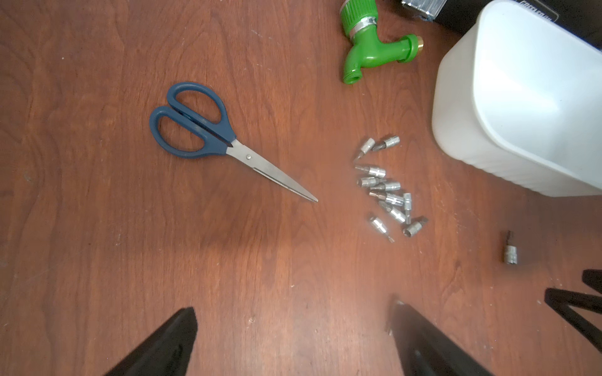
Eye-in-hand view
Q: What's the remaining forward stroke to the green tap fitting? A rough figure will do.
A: 8 inches
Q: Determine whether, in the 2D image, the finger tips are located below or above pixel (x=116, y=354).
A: above
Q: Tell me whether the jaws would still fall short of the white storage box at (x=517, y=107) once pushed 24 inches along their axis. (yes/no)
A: no
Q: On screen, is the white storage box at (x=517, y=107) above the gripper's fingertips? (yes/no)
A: yes
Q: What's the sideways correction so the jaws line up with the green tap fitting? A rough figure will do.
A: right by 3 inches
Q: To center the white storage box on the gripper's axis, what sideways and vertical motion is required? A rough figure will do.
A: right by 12 inches / up by 2 inches
